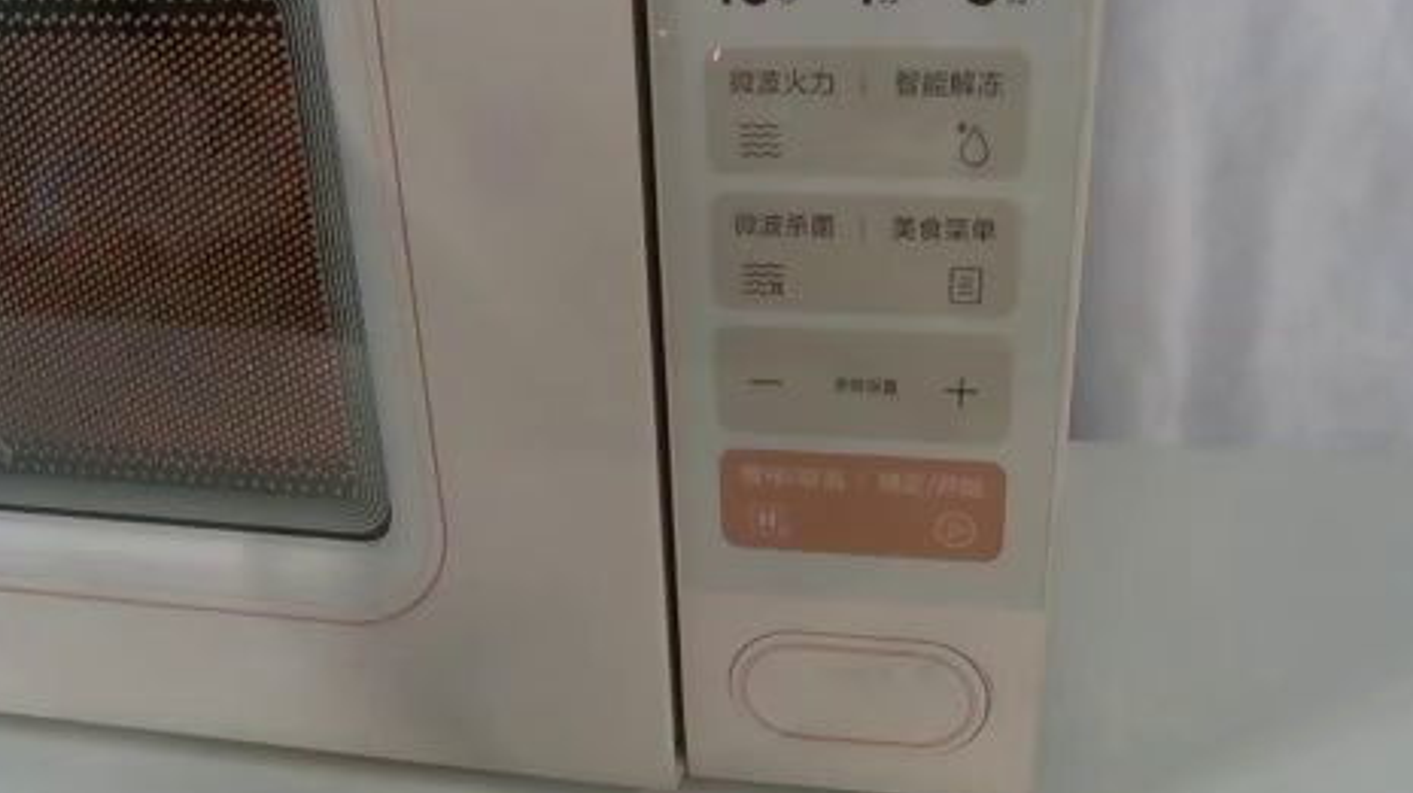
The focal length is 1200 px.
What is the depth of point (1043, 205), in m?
0.218
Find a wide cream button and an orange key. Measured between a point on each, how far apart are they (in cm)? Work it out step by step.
Wide cream button: at (861, 694), depth ≈ 26.6 cm
Orange key: at (861, 505), depth ≈ 24.7 cm
Offset in the image plane ≈ 4.3 cm
Depth offset = 26.6 - 24.7 = 1.9 cm
Straight-line distance = sqrt(offset in the image plane^2 + depth offset^2) = sqrt(4.3^2 + 1.9^2) = 4.7 cm
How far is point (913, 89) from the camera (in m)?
0.213
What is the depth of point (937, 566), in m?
0.250
